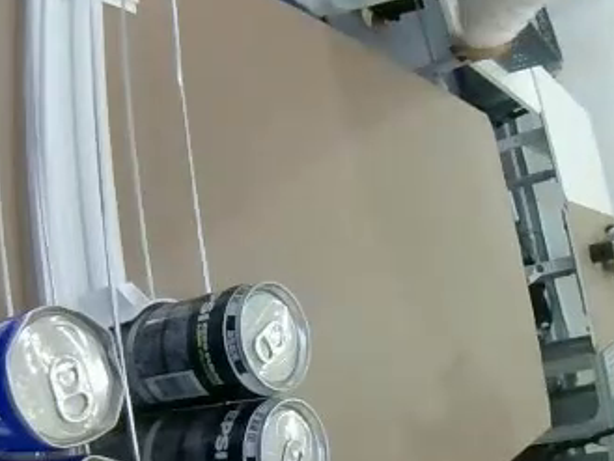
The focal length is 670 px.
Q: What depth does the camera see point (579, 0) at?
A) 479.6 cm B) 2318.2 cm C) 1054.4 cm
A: A
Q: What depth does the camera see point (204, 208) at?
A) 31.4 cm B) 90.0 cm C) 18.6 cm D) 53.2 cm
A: D
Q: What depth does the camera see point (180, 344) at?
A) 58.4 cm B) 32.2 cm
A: B
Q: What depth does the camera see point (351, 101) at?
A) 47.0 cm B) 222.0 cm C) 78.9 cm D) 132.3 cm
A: C
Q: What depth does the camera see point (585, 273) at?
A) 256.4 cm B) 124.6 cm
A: A
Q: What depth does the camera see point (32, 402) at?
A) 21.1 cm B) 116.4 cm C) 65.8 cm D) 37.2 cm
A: A
